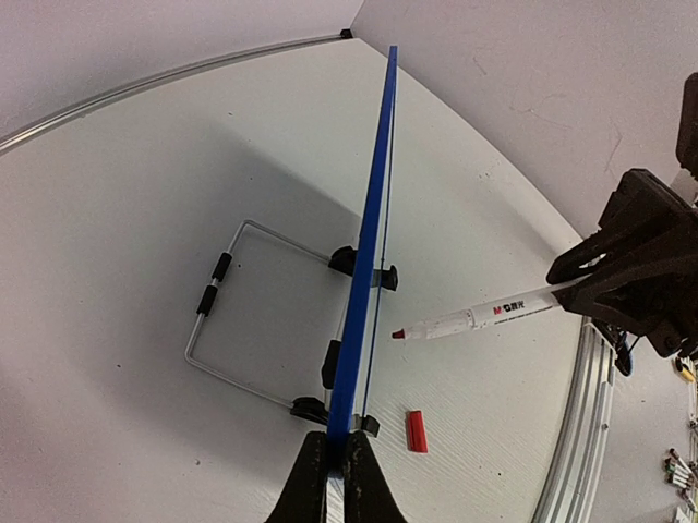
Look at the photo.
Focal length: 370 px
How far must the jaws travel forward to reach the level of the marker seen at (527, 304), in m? 0.061 meters
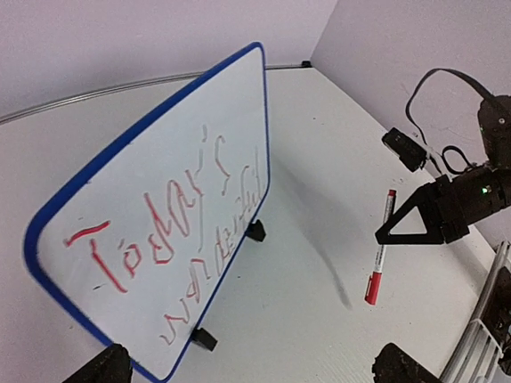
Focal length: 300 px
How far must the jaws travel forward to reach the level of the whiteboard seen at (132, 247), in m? 0.084 meters
